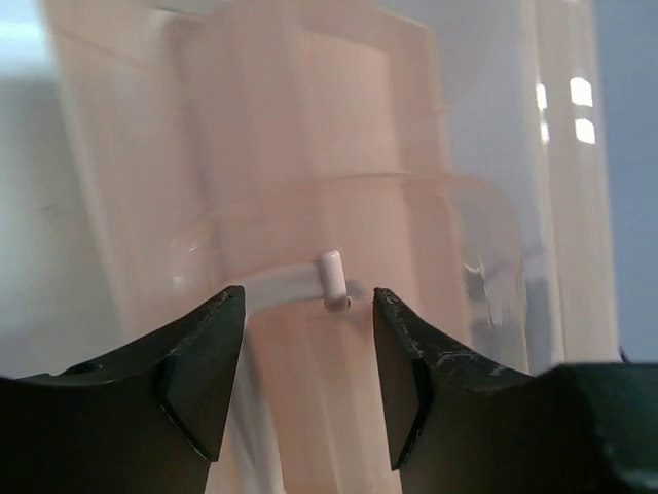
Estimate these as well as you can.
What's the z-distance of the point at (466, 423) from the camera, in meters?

0.053

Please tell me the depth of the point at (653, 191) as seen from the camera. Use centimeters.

58.4

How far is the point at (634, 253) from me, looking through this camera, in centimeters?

61.3

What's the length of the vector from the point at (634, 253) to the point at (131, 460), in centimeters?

75.1

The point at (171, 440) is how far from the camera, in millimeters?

79

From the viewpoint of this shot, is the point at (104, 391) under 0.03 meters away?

No.

